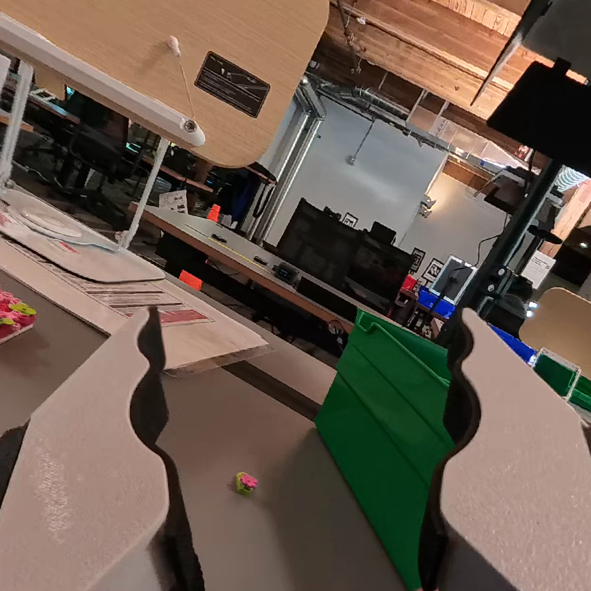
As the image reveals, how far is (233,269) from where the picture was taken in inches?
71.66

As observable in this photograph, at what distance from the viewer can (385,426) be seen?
11.78 inches

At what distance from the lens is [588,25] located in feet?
1.41

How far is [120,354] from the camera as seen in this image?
10.9 centimetres

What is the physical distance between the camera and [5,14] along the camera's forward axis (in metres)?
0.47

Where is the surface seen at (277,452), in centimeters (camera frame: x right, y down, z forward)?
(-1.1, 11.1, 31.8)

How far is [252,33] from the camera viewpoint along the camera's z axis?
0.54m

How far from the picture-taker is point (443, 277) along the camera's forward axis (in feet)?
11.76

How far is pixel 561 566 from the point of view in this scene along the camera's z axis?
0.197ft

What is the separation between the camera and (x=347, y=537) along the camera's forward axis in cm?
26.0
